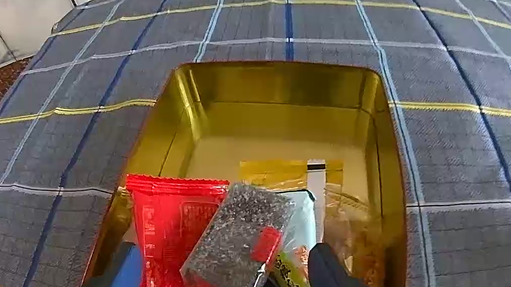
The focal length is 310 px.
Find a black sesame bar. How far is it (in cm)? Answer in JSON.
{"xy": [238, 240], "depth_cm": 14.3}
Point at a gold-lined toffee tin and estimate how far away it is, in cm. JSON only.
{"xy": [276, 90], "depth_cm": 26.6}
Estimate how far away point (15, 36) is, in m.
1.100
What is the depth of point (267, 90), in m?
0.268
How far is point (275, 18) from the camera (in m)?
0.379
